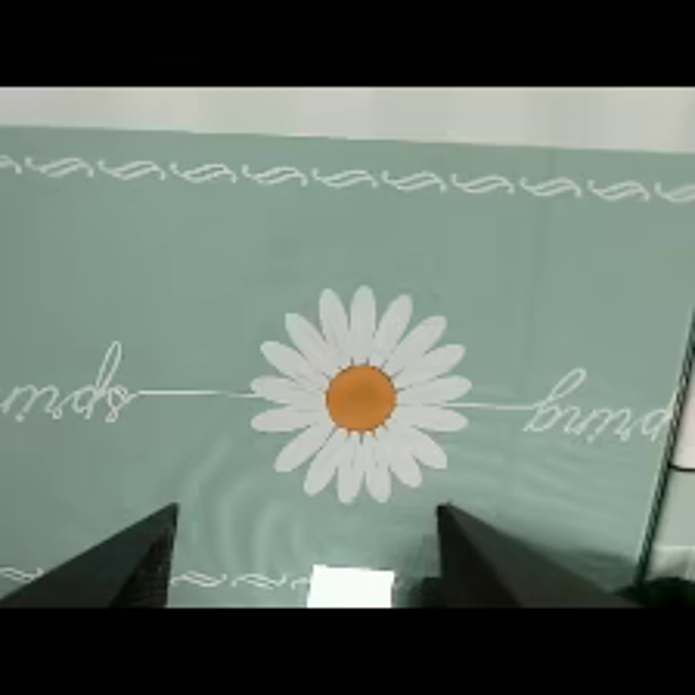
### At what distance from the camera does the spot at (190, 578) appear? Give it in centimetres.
41.2cm

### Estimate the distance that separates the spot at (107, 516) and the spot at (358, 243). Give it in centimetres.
20.5cm

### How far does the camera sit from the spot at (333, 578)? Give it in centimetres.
41.8cm

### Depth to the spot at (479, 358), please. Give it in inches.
15.3in

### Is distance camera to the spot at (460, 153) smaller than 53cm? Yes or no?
yes

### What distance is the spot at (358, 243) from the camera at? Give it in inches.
14.5in

